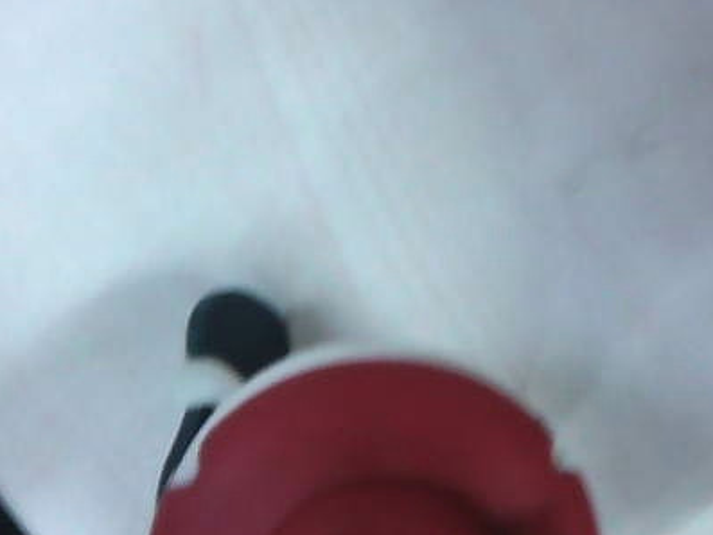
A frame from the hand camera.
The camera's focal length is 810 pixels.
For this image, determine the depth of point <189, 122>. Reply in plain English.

In camera coordinates, point <189, 122> has a depth of 17.8 centimeters.

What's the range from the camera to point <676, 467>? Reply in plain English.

The camera sees point <676, 467> at a depth of 17.8 centimeters.

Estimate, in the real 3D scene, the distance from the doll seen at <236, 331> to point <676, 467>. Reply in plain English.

In the real scene, the doll seen at <236, 331> and point <676, 467> are separated by 10.1 centimeters, point to point.

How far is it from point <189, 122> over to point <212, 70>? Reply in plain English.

A straight line from point <189, 122> to point <212, 70> would be 1.2 centimeters long.

